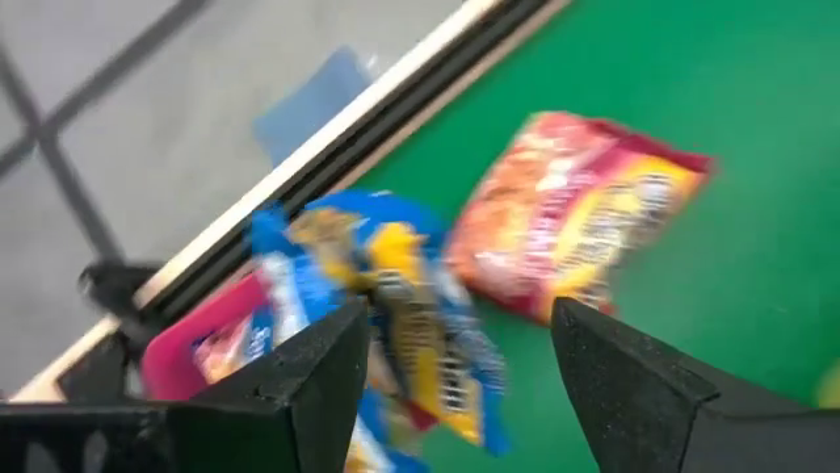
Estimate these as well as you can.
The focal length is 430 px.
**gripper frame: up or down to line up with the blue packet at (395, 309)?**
down

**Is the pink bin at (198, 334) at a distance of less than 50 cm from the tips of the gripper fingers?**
yep

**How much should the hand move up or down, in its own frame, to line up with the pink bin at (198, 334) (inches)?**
down 3.7

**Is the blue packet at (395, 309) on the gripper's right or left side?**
left

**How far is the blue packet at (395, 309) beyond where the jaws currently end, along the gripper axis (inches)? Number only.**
2.8

